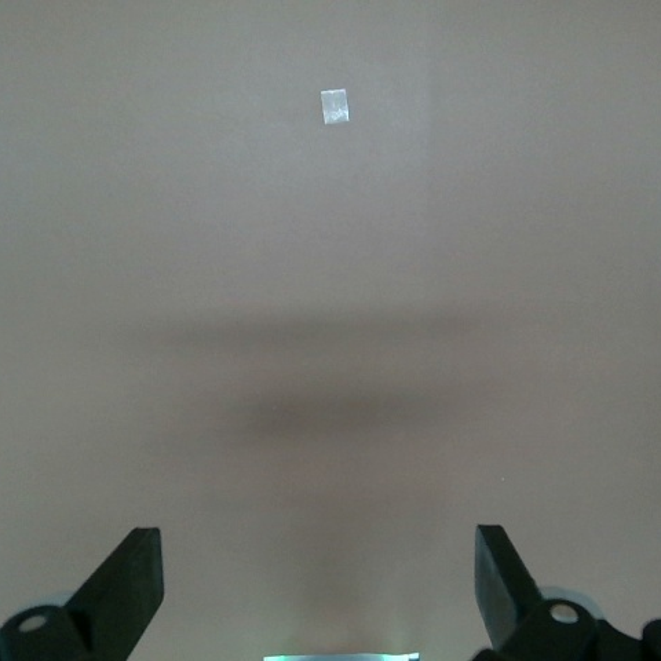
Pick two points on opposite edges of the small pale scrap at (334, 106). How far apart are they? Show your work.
Actual size ≈ 3.1 cm
Edge pixels: (332, 89), (337, 123)
Size in the image = √((337 - 332)² + (123 - 89)²) = 34 px
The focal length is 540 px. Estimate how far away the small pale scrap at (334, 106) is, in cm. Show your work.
Distance = focal length × actual size / size in the image = 540 × 3.1 / 34 = 49.2 cm
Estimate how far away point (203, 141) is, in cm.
51.2
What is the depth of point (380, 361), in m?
0.575
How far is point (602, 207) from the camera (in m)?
0.542
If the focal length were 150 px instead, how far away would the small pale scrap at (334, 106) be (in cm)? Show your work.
Distance = focal length × actual size / size in the image = 150 × 3.1 / 34 = 13.7 cm
